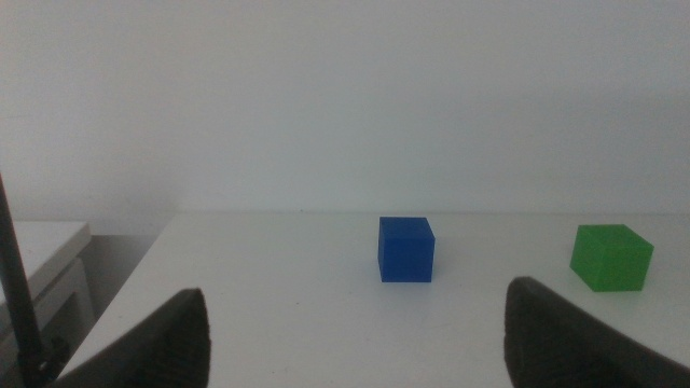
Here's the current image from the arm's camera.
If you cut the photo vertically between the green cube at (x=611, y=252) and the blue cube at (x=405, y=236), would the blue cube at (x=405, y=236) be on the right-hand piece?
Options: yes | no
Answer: no
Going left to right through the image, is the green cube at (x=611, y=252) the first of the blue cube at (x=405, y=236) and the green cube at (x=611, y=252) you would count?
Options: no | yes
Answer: no
